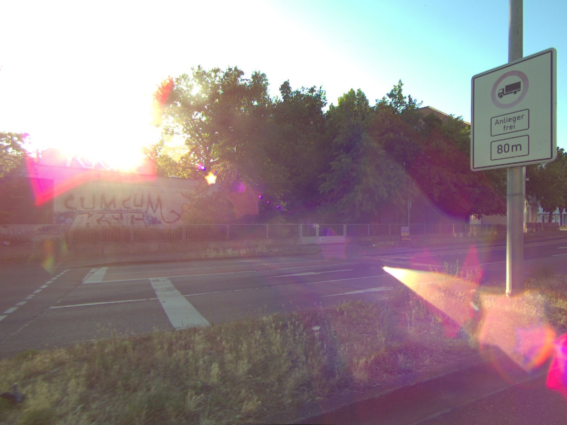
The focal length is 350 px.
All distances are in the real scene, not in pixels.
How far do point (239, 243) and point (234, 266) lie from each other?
26.3ft

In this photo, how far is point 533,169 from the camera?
43.8 meters

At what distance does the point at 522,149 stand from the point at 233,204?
15.8 metres

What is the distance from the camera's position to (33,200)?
27.4 metres

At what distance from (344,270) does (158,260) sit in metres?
8.18

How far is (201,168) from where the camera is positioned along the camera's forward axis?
49.6m

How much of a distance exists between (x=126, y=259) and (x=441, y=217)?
32.2 metres

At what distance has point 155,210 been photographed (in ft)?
94.8

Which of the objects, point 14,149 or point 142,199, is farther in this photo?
point 142,199

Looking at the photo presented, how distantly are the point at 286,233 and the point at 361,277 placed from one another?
42.7 feet

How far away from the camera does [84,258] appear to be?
1465 centimetres

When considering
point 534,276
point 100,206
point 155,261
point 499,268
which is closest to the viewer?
point 534,276

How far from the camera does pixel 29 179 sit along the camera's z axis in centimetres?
2360

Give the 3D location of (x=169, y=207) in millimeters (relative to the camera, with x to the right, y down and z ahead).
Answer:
(-9560, -397, 29825)

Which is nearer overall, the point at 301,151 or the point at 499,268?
the point at 499,268

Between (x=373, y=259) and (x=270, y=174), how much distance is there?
37.2ft

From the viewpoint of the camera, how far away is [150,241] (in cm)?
1731

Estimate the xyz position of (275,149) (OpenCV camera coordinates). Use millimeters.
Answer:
(-922, -6948, 40441)

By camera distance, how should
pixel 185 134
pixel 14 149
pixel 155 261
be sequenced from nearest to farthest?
pixel 155 261
pixel 14 149
pixel 185 134

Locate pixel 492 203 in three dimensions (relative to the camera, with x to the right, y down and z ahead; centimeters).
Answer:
(2069, -90, 3370)

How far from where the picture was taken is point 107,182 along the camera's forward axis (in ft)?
87.1

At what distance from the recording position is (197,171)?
167 feet

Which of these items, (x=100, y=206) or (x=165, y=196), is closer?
(x=100, y=206)
